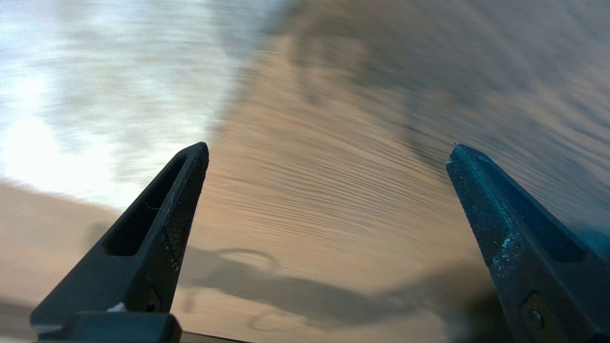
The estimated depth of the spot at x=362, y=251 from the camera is 0.336 metres.
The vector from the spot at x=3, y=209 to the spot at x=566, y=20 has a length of 0.460 metres.
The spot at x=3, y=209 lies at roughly 0.324 metres from the camera.
